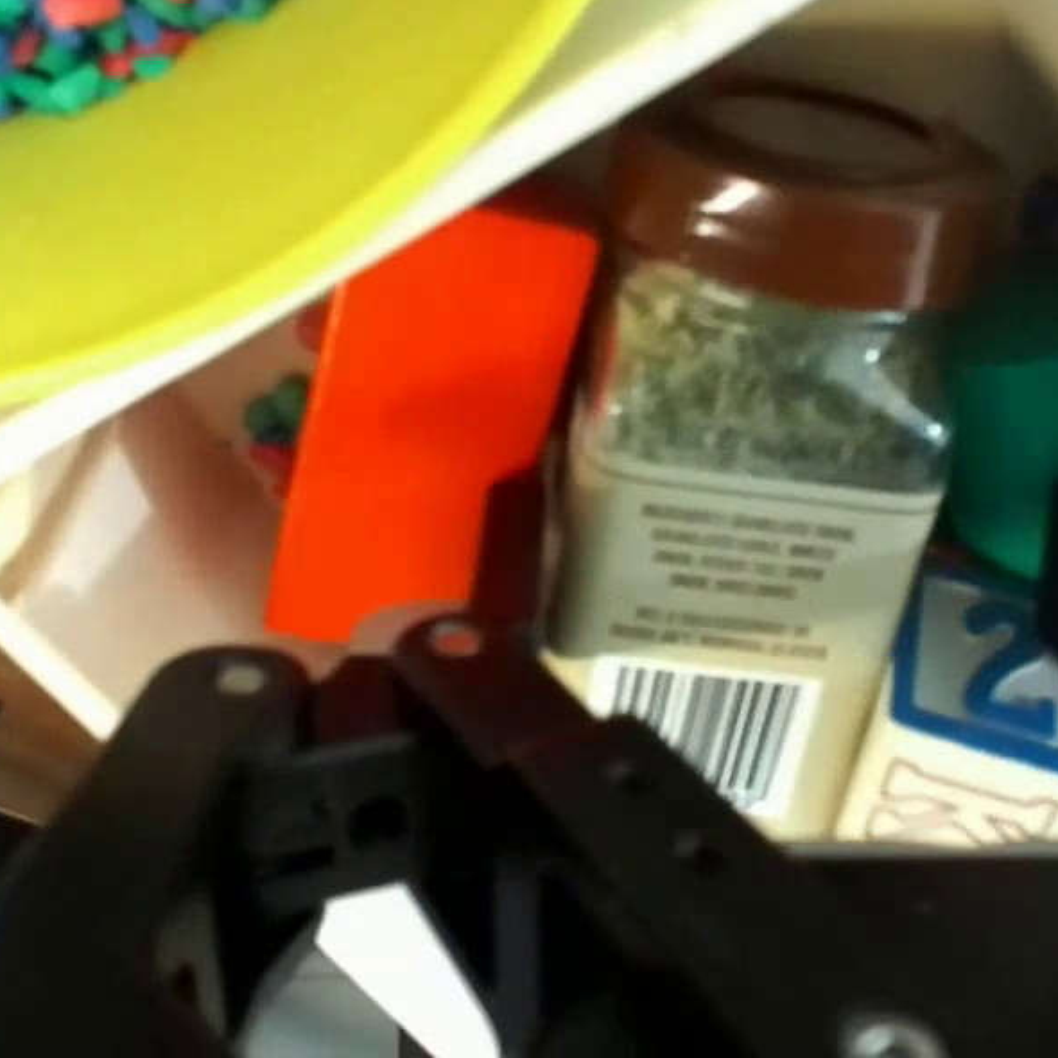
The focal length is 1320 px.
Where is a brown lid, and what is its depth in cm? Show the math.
Position in the image: (815, 210)
Opposite edges: (618, 144), (986, 241)
Span in the image = sqrt((986 - 618)^2 + (241 - 144)^2) = 381 px
Actual span: about 4.1 cm
Distance = focal length * actual span / span in the image = 1320 * 4.1 / 381 = 14.2 cm
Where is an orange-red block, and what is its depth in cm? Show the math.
Position in the image: (425, 433)
Opposite edges: (316, 361), (533, 468)
Span in the image = sqrt((533 - 316)^2 + (468 - 361)^2) = 242 px
Actual span: about 2.9 cm
Distance = focal length * actual span / span in the image = 1320 * 2.9 / 242 = 15.8 cm
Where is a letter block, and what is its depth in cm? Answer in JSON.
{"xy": [981, 719], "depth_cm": 15.8}
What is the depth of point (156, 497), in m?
0.167
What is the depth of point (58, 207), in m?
0.131
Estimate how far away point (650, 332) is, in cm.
14.7
